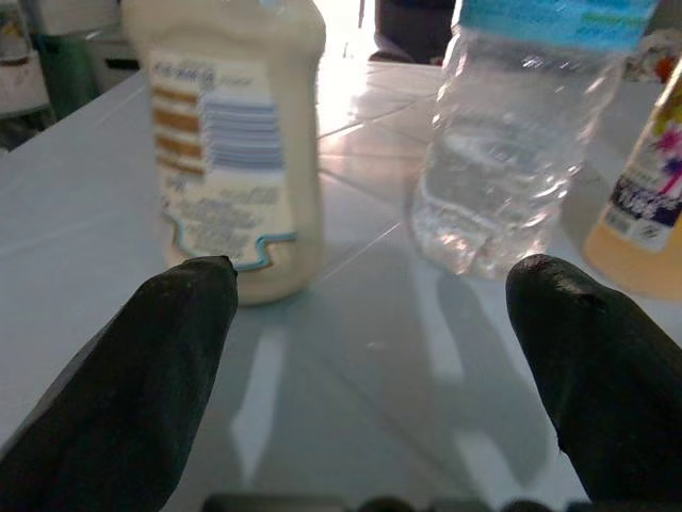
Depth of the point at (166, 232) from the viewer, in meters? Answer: 0.146
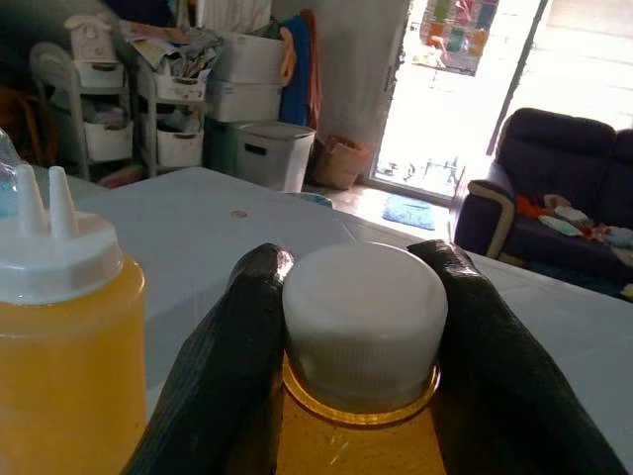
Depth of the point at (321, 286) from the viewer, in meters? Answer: 0.067
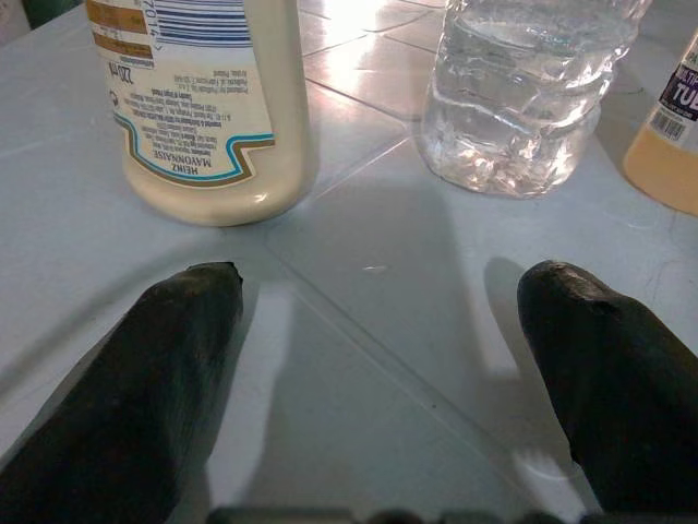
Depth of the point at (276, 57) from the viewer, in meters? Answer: 0.103
